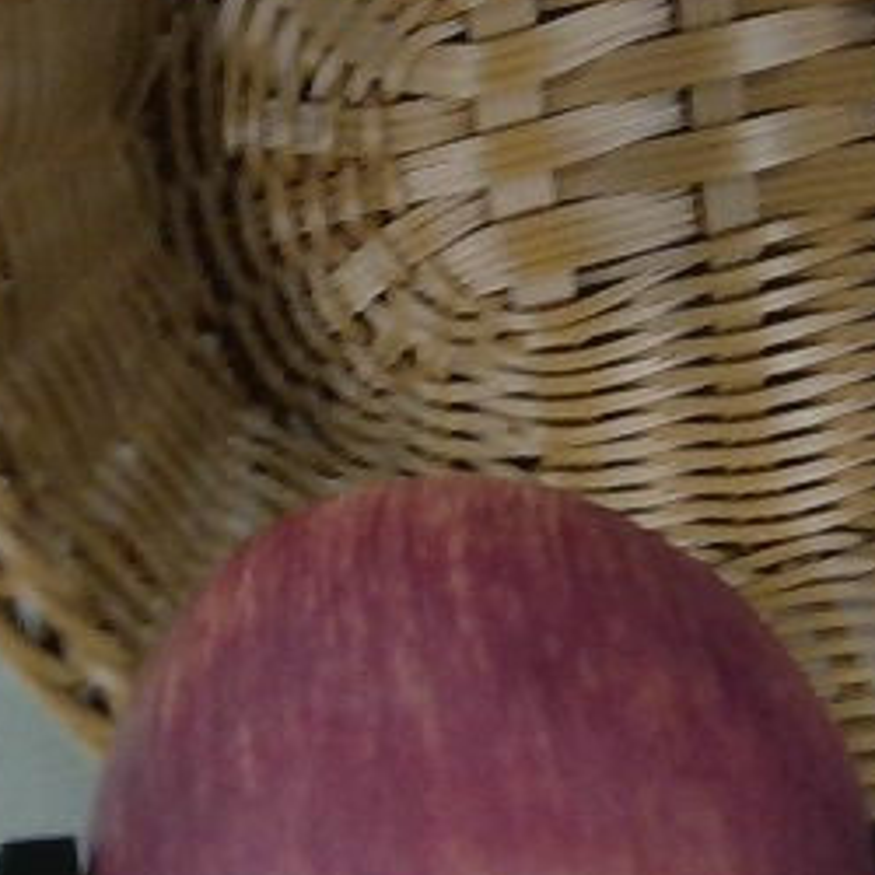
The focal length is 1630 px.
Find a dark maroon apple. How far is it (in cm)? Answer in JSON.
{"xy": [484, 845], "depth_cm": 11.8}
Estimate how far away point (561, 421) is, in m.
0.28
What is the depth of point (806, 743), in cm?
13.7
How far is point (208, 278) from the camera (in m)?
0.28
